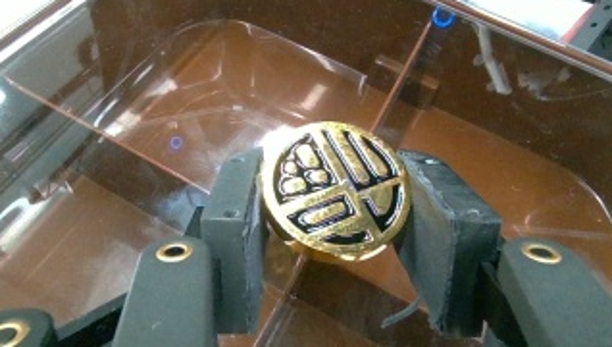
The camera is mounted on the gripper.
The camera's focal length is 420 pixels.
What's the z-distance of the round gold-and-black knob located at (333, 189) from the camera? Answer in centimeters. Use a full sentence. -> The round gold-and-black knob located at (333, 189) has a depth from the camera of 9.4 centimeters.
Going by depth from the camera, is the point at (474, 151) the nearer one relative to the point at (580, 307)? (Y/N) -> N.
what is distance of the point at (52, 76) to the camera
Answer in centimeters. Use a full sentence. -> Seen from the camera, the point at (52, 76) lies at a depth of 16.6 centimeters.
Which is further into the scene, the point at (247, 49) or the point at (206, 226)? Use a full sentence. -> Between the point at (247, 49) and the point at (206, 226), the greater distance from the camera belongs to the point at (247, 49).
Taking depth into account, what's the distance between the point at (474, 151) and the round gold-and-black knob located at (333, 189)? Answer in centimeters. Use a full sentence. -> The straight-line distance between the point at (474, 151) and the round gold-and-black knob located at (333, 189) is 14.4 centimeters.
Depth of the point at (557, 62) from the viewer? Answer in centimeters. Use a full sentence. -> From the lens, the point at (557, 62) is about 17.8 centimeters away.
